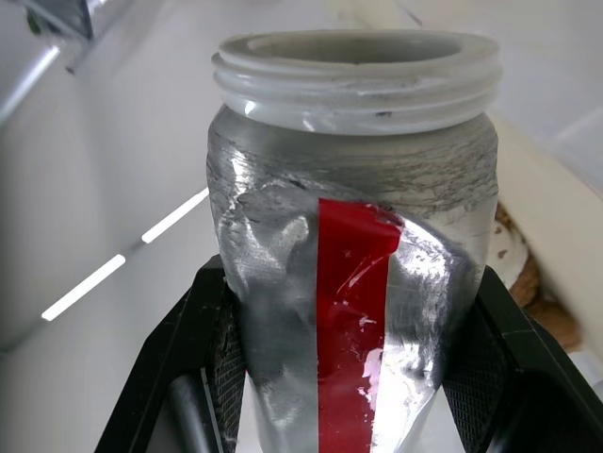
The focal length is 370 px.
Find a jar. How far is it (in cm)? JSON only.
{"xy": [352, 151], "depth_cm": 5.5}
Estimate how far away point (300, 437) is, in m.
0.081
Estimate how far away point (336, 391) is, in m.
0.070
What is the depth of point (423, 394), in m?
0.073
